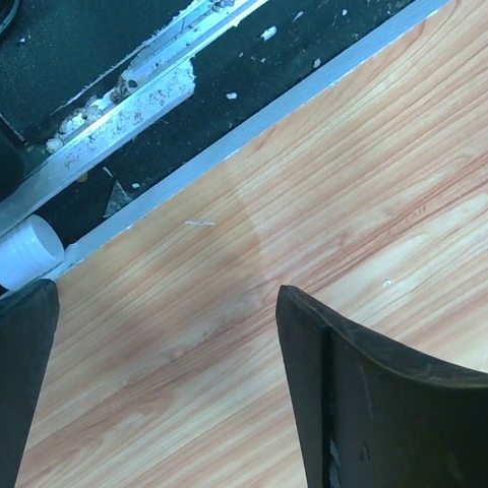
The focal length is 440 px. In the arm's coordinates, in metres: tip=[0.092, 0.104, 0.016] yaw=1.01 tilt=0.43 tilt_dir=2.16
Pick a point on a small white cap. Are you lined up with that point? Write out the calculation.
Small white cap: at (25, 251)
Spot straight below the gripper: (160, 278)
Offset right in the image ≈ -0.045 m
Offset up in the image ≈ 0.015 m
Image right, in the arm's axes = (cos(yaw), sin(yaw)) = (cos(1.01), sin(1.01)) = (0.532, 0.847)
Image up, in the arm's axes = (-sin(yaw), cos(yaw)) = (-0.847, 0.532)
Move = offset right × image right + offset up × image up = -0.045 × (0.532, 0.847) + 0.015 × (-0.847, 0.532) = (-0.037, -0.030) m
New position = tip + move = (0.092, 0.104) + (-0.037, -0.030) = (0.055, 0.074) m
Distance to move = √((-0.037)² + (-0.030)²) = 0.048 m
Lined up (within 0.02 m)? 0.048 ≥ 0.02, so no
